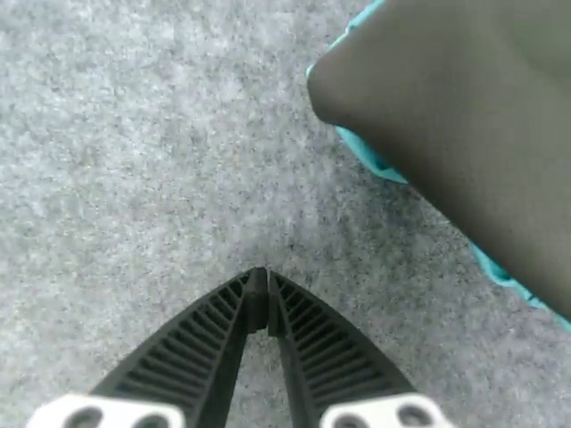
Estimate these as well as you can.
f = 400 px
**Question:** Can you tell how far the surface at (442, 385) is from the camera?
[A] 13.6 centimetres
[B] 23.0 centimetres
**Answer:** A

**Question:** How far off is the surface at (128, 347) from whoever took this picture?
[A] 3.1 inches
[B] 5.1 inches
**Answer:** B

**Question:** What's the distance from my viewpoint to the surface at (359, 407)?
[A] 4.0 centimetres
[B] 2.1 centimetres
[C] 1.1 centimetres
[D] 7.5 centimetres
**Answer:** D

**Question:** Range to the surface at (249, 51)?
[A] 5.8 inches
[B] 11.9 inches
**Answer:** A

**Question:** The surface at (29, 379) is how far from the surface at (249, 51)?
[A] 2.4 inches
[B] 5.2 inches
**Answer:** B

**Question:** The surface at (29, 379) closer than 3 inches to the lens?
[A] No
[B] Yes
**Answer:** A

